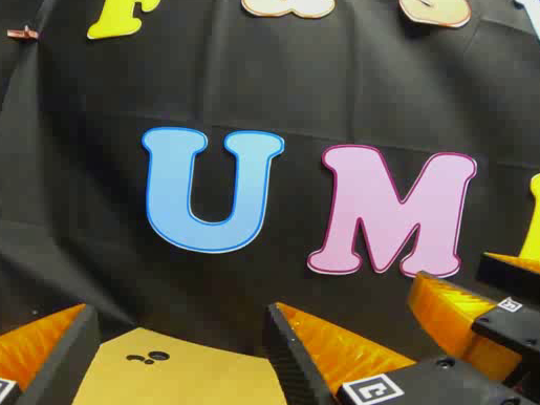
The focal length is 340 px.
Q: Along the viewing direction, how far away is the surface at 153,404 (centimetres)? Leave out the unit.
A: 49
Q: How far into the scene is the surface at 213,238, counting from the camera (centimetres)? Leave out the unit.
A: 77
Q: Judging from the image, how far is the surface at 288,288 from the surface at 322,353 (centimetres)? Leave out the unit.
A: 68
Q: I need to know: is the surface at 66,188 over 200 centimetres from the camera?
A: Nope.
